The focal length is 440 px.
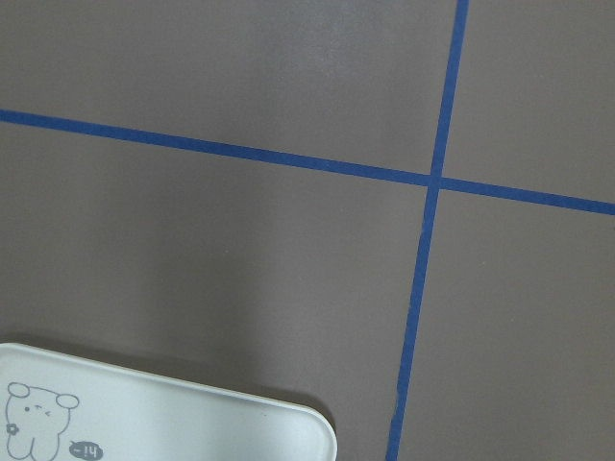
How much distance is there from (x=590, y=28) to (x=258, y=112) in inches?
11.54

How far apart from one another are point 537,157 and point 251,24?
267 mm

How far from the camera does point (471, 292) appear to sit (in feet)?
1.247

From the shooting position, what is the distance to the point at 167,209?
371 mm

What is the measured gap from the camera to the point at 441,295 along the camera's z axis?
1.245ft

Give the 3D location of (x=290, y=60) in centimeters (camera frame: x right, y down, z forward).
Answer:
(-1.4, -14.1, 37.1)

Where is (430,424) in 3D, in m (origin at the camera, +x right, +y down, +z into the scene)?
(0.106, 0.168, 0.382)

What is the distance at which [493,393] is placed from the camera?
38.3 cm

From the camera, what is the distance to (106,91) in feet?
1.206

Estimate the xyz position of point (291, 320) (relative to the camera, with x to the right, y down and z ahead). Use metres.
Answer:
(-0.014, 0.078, 0.376)

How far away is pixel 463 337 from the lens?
0.381 meters

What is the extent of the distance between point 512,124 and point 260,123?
214mm

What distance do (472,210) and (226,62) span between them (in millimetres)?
242

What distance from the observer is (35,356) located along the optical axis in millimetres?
366

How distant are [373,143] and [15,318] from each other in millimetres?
334

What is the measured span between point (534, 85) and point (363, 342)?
26.3 centimetres

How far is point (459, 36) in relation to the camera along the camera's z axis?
375 millimetres

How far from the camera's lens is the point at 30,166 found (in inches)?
14.45
